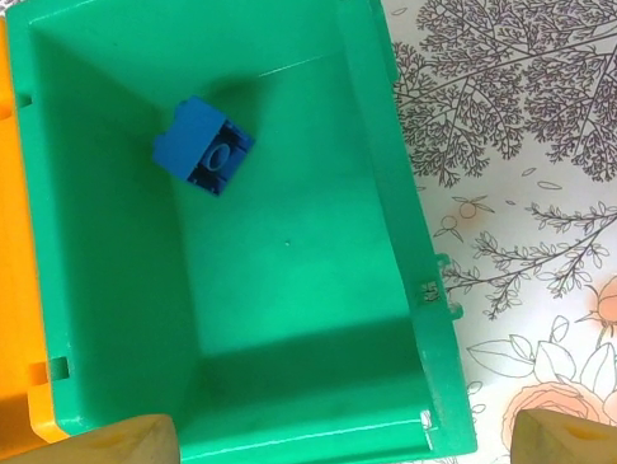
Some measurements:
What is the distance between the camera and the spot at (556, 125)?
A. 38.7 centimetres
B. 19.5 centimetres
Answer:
B.
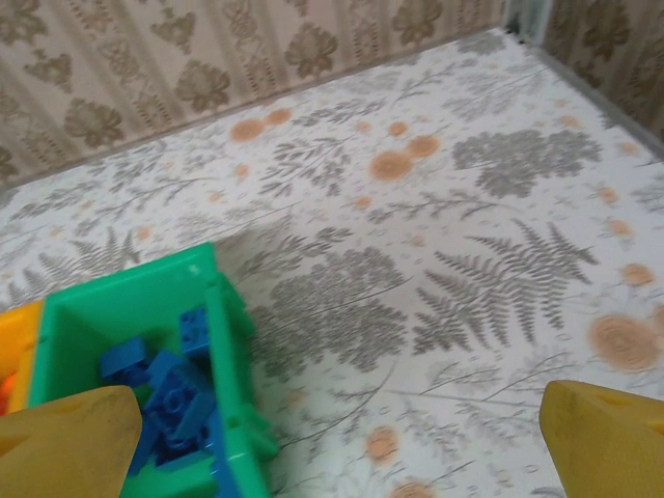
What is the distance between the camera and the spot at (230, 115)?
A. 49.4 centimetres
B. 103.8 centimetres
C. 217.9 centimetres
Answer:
A.
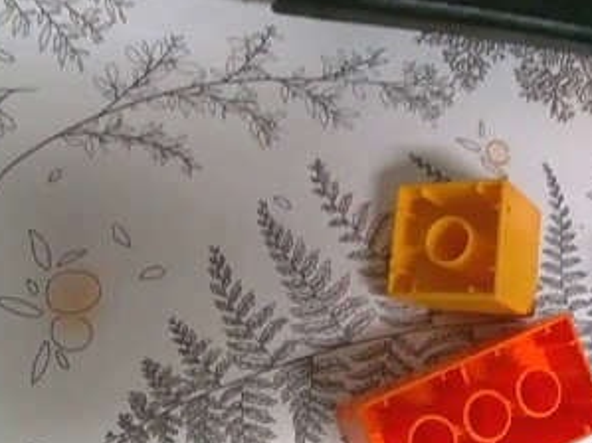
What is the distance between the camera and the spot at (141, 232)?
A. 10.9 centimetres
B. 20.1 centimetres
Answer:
B.
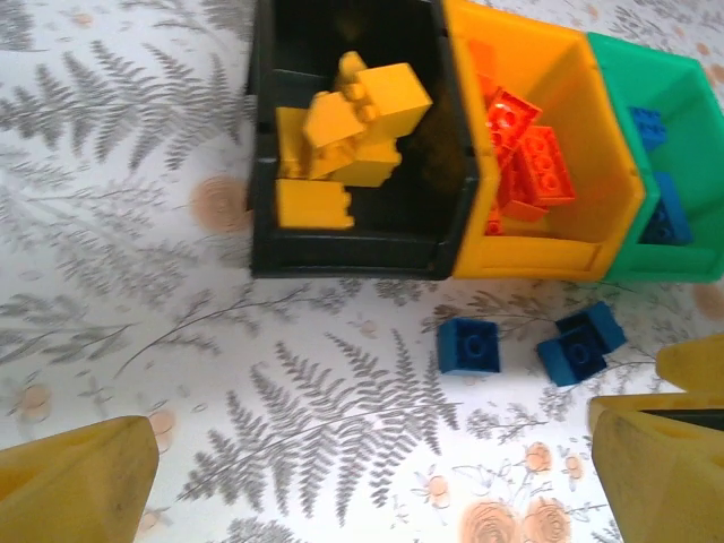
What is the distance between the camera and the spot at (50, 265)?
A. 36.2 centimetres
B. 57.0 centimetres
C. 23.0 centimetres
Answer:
C.
